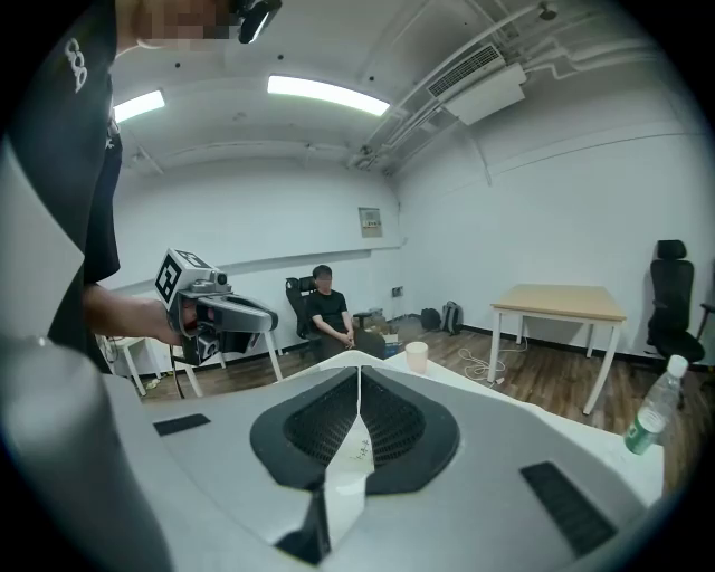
Can you measure the point at column 253, row 198 to the point at column 486, row 231? Give it in m. Round it. Number only.
=> 3.3
Can you measure the point at column 497, row 246 to the point at column 242, row 197? Give it in m. Round it. Number only.
=> 3.6
Can you measure the point at column 239, row 380 to the point at column 406, row 207? Give it in m. Round it. Number only.
=> 3.9
